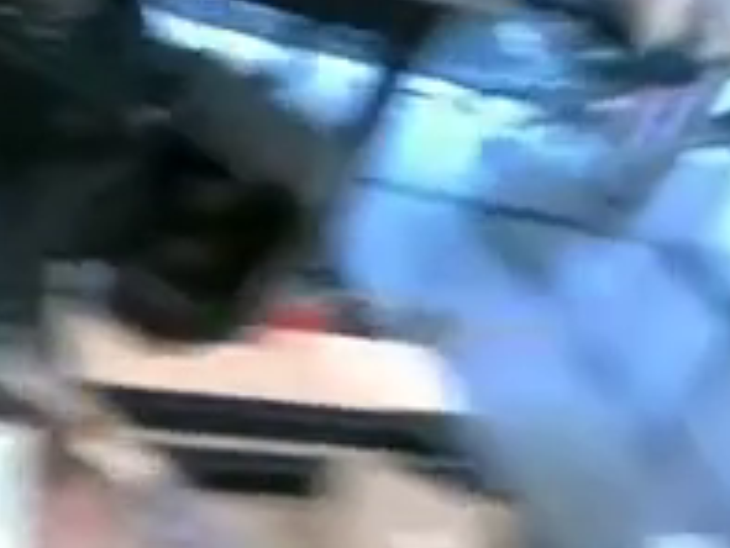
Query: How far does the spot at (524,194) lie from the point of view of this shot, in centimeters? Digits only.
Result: 393.1
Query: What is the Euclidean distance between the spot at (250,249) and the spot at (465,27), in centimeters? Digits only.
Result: 87.6
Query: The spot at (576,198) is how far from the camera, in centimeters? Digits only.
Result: 406.0
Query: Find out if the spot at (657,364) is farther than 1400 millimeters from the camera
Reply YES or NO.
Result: YES.
